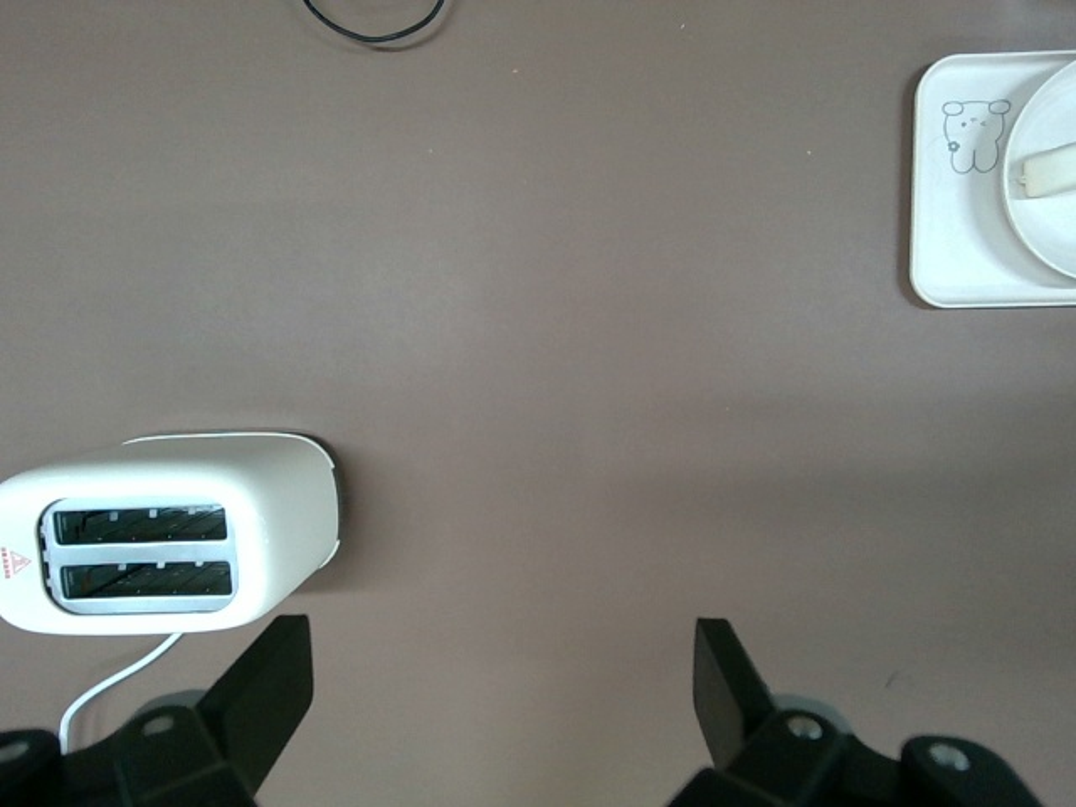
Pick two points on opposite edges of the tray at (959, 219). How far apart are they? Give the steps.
Physical size ≈ 22.2 cm
Edges: (992, 54), (992, 306)
Size in the image = 306 − 54 = 252 px
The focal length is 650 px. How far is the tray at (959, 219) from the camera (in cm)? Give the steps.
Distance = focal length × physical size / size in the image = 650 × 22.2 / 252 = 57.3 cm
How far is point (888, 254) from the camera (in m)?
0.598
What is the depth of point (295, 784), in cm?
66.1
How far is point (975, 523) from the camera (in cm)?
62.1
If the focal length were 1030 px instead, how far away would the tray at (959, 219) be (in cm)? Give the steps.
Distance = focal length × physical size / size in the image = 1030 × 22.2 / 252 = 90.7 cm
